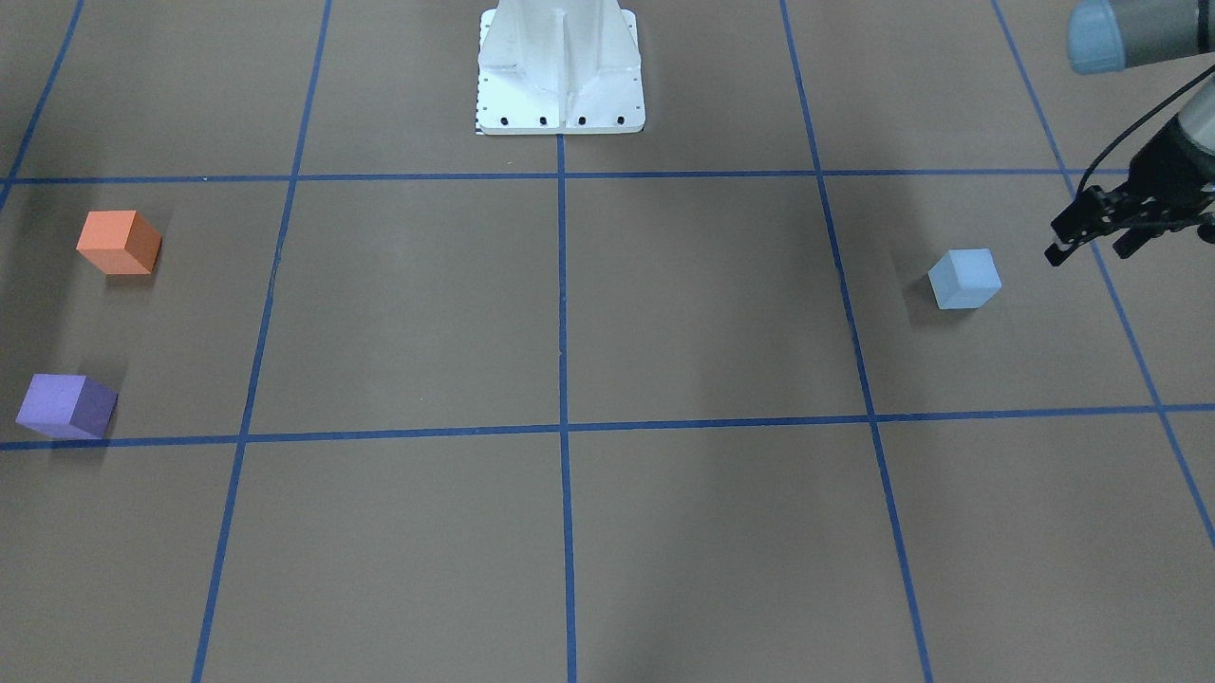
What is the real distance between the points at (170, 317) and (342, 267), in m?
0.226
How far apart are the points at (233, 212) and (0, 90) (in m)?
0.448
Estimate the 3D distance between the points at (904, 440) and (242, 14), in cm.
123.4
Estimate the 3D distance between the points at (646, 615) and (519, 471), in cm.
22.4
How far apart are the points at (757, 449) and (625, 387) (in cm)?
18.6
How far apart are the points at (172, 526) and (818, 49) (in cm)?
118.5
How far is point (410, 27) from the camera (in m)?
1.113
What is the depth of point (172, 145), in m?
0.979
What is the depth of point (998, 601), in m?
0.771
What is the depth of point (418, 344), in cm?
87.4
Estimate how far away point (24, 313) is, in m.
0.854
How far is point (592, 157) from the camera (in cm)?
101.5
